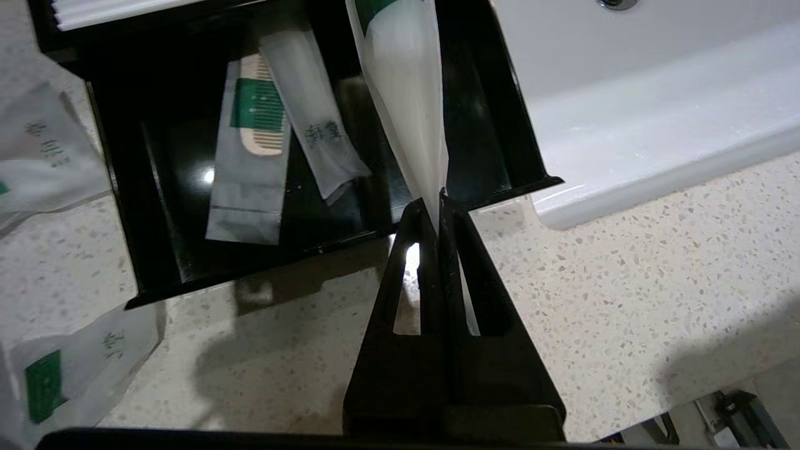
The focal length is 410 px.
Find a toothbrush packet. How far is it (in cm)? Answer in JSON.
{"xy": [403, 88], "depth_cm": 14.3}
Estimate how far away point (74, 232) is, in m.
0.232
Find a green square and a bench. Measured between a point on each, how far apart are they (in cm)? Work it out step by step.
Green square: at (44, 387), depth ≈ 19.6 cm
Bench: at (625, 262), depth ≈ 26.1 cm
Difference in the image plane ≈ 32.1 cm
Depth difference = 26.1 − 19.6 = 6.5 cm
Distance = √(difference in the image plane² + depth difference²) = √(32.1² + 6.5²) = 32.8 cm
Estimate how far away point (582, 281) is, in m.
0.257
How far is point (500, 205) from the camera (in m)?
0.257
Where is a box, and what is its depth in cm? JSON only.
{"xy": [157, 250], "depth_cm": 20.5}
